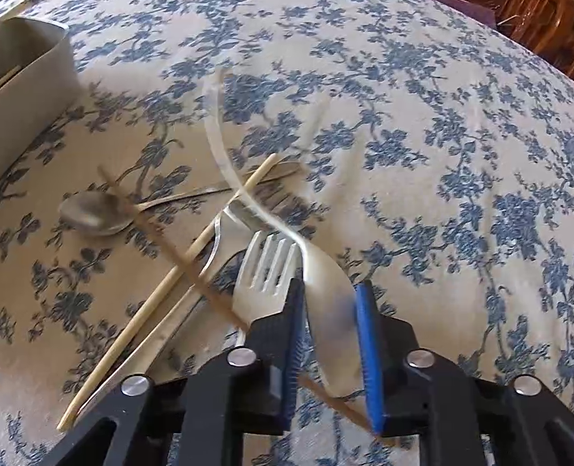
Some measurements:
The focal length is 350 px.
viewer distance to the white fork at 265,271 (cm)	16
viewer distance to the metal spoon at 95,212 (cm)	18
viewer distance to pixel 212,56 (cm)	27
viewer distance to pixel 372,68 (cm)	29
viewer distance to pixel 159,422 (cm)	7
